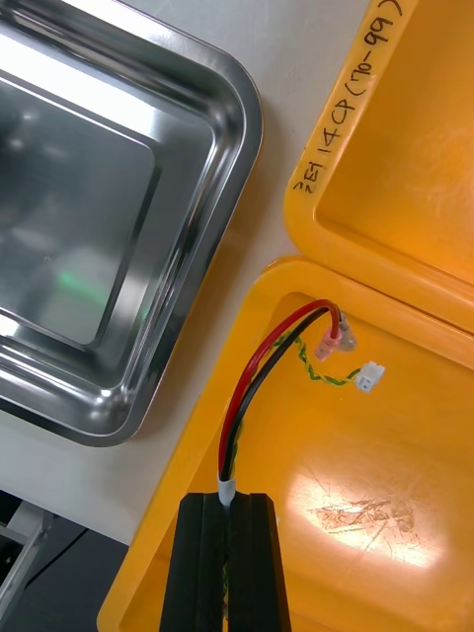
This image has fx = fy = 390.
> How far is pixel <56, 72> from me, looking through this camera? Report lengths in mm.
227 millimetres.
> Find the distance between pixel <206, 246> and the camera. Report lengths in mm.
222 millimetres.
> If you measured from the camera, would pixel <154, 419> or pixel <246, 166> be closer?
Pixel <246, 166>.
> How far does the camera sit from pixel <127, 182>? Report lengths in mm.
243 millimetres.
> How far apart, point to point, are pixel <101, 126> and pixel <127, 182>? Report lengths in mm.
35 millimetres.
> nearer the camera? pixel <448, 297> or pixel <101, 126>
Pixel <448, 297>.
